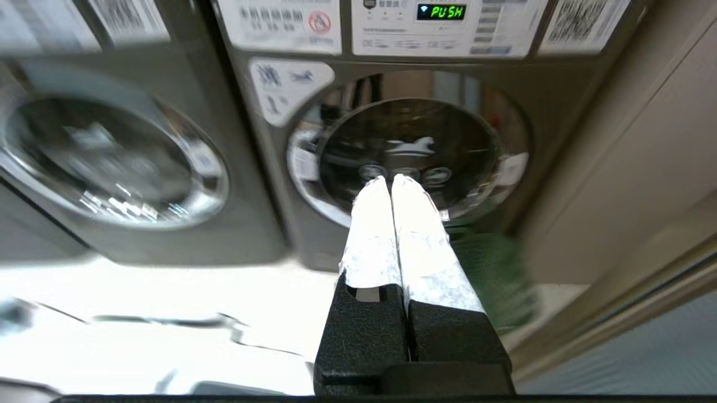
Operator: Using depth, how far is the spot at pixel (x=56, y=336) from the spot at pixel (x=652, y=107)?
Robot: about 68.3 inches
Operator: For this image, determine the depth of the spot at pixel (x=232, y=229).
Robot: about 43.9 inches
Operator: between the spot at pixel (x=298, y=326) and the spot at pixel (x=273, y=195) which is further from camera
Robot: the spot at pixel (x=298, y=326)
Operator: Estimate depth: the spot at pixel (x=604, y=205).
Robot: about 34.9 inches
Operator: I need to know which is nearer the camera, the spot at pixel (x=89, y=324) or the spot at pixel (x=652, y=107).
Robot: the spot at pixel (x=652, y=107)
